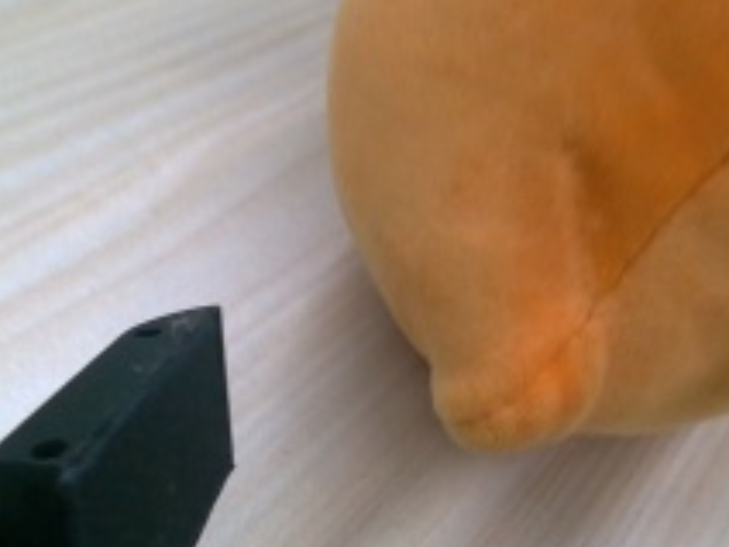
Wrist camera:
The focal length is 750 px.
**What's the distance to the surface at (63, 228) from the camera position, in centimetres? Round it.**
That's 16 centimetres.

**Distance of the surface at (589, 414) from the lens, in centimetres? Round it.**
It's about 12 centimetres away.

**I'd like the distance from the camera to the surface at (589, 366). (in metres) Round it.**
The camera is 0.11 metres from the surface at (589, 366).

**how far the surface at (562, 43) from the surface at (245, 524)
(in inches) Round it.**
approx 4 inches

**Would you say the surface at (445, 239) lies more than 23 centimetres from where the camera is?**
nope

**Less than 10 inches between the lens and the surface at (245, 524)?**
yep

